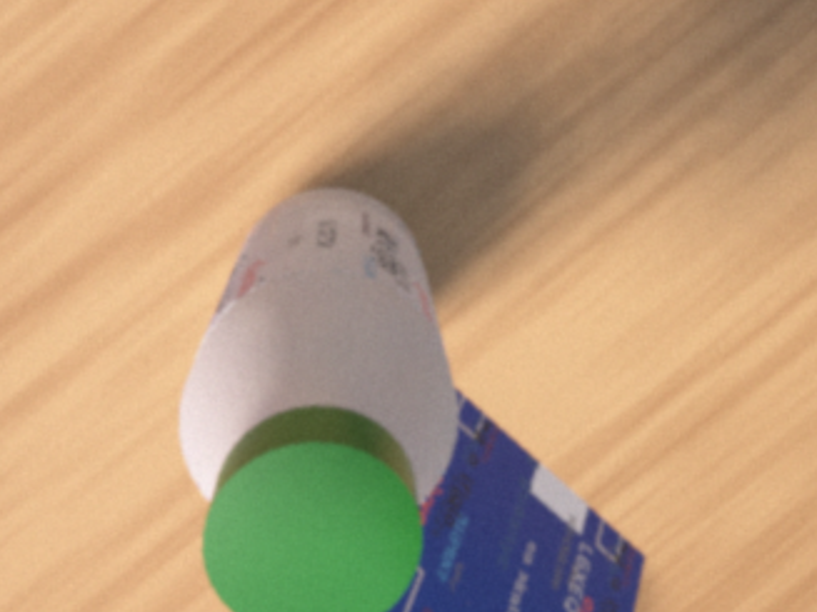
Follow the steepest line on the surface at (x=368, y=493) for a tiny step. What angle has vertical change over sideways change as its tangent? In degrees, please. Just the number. 0
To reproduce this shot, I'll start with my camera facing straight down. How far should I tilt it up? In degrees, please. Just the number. 17
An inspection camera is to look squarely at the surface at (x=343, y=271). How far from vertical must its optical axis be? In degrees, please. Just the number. 90
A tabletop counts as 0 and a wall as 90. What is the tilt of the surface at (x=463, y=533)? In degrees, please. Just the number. 56
